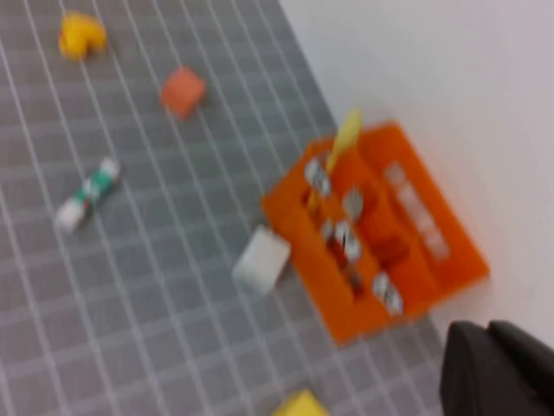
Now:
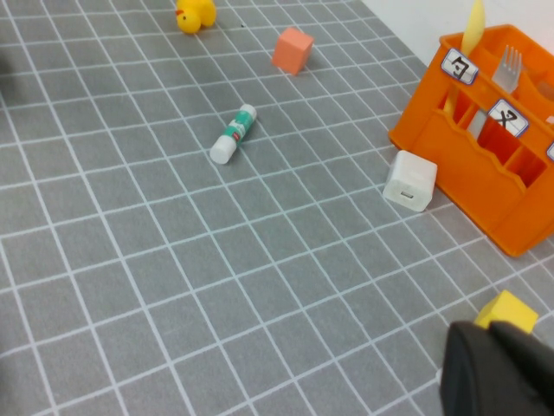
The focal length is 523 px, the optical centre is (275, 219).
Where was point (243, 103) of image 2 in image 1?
[111, 153]
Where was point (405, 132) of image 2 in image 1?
[274, 206]
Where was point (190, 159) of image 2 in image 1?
[35, 221]
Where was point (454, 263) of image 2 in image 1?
[277, 352]
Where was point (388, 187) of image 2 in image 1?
[237, 269]
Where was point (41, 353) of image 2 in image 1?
out of view
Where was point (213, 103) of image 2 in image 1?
[78, 149]
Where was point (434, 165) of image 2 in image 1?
[287, 250]
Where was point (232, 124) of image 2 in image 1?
[87, 185]
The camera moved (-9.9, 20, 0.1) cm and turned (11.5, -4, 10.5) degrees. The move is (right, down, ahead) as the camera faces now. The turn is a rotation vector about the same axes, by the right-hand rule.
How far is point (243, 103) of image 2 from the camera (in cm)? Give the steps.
Match in image 1: (111, 153)
Lens distortion: small
Corrected for the turn = (111, 153) rotated by (-11.5, 4, -10.5) degrees = (151, 285)
Disparity in y = 285 − 103 = 182 px
Pixels from centre = 285 − 219 = 66 px
Depth = (focal length × move down − pixels from centre × move ahead) ÷ disparity = (523 × 20 − 66 × 0.1) ÷ 182 = (10460 − 6.6) ÷ 182 = 10453.4 ÷ 182 = 57.4 cm
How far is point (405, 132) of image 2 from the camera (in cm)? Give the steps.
Match in image 1: (274, 206)
Lens distortion: small
Corrected for the turn = (274, 206) rotated by (-11.5, 4, -10.5) degrees = (318, 308)
Disparity in y = 308 − 132 = 176 px
Pixels from centre = 308 − 219 = 89 px
Depth = (focal length × move down − pixels from centre × move ahead) ÷ disparity = (523 × 20 − 89 × 0.1) ÷ 176 = (10460 − 8.9) ÷ 176 = 10451.1 ÷ 176 = 59.4 cm
